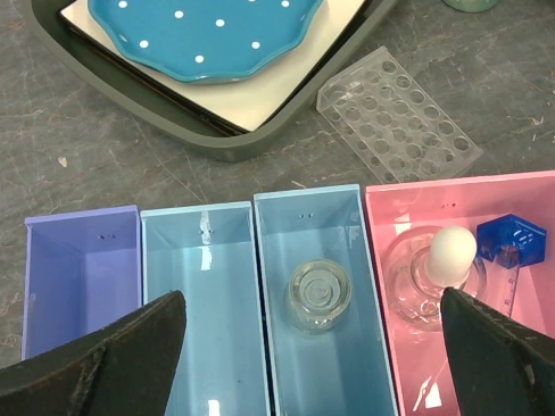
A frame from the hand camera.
If the white stopper is the target, which direction of camera turn would worsen the aim, right or left?
left
Which way does the blue dotted plate at (193,25) travel if it's shoved inward, toward the photo's middle, left or right?
right
To move the small blue cap at (510,230) closer to the middle of the picture, which way would it have to go, left or right?
left
